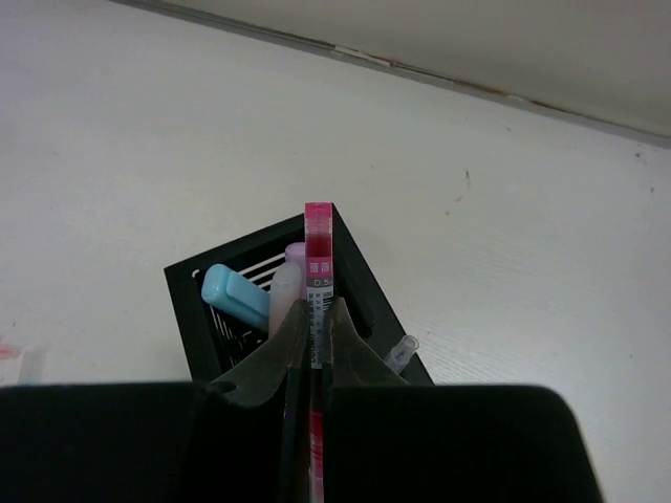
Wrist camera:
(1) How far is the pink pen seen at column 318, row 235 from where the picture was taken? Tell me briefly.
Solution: Somewhere near 14.4cm.
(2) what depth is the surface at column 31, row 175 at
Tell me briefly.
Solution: Depth: 45.7cm.
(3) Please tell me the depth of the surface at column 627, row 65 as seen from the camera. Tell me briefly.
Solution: The camera is 41.1cm from the surface at column 627, row 65.
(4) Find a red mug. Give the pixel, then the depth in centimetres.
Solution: I don't see the red mug anywhere in the frame.
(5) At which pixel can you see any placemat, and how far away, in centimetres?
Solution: I'd need a view that shows the placemat, and this one doesn't.
